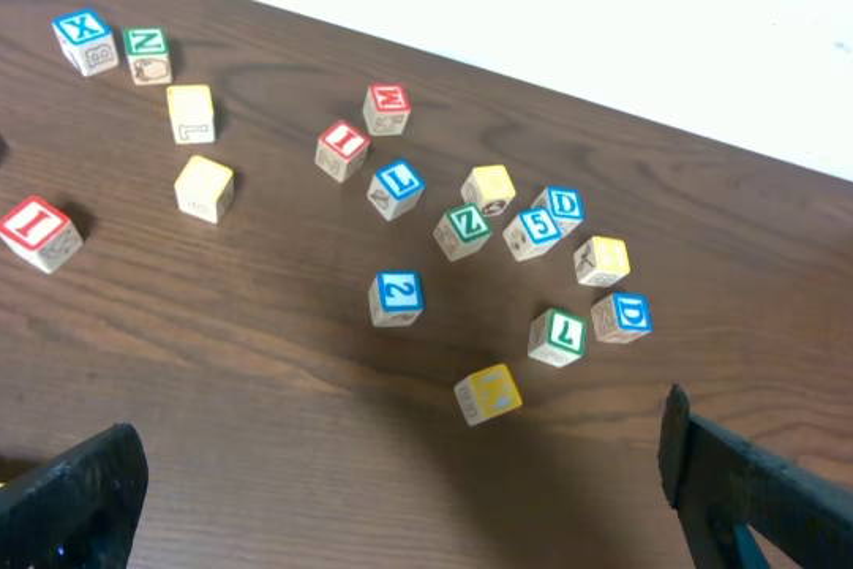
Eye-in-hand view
What's the straight-line gap from fingertip to the yellow-sided cube at (487, 394), in cm?

It measures 25.6 centimetres.

How far in front of the tool tip does the green-lettered cube at (556, 337) sit along the approach axis, ignoring sideways offset, in cm?

Looks like 25.1 centimetres.

Where does the green-lettered cube at (556, 337) sit, left or right, with respect to the gripper?

Right, that's it.

